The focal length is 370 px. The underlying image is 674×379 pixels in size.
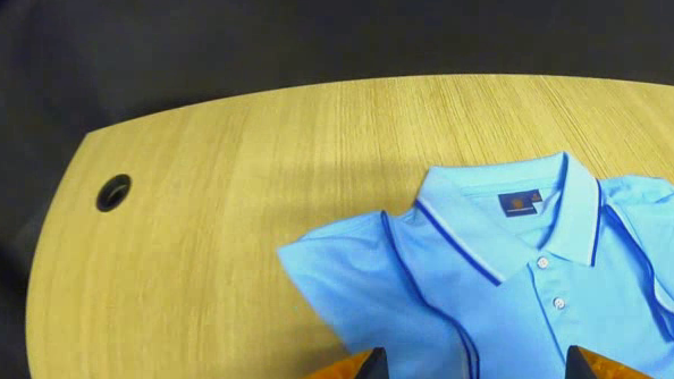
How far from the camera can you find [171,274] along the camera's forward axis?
0.977 feet

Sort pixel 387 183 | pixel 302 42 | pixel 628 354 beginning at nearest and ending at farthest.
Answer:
pixel 628 354, pixel 387 183, pixel 302 42

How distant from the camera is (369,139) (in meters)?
0.370

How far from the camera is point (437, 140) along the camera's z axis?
0.356 m

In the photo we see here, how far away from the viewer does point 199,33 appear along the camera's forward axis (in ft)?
1.207

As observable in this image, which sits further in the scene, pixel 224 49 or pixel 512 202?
pixel 224 49

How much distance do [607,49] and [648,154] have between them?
0.175 meters

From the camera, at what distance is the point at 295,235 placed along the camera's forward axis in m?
0.304

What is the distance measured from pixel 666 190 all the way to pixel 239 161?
1.447ft

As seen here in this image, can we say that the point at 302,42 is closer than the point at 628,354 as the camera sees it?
No

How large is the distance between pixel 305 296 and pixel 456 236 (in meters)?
0.127

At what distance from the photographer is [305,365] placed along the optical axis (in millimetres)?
227

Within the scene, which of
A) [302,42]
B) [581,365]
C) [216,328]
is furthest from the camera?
[302,42]

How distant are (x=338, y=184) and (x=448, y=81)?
220 millimetres

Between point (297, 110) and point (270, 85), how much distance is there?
0.069 meters

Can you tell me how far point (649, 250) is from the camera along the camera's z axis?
0.695 ft

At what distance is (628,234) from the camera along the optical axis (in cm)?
22.7

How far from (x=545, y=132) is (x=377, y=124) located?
0.609 feet

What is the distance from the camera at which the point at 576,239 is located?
242 mm

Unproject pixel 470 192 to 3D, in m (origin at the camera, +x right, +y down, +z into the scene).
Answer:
(0.113, 0.002, 0.294)

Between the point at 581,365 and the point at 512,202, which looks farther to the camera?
the point at 512,202

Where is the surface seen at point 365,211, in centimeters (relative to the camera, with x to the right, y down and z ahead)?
(2.4, 2.1, 30.8)

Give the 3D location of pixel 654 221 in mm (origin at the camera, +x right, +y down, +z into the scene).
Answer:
(274, 29, 228)
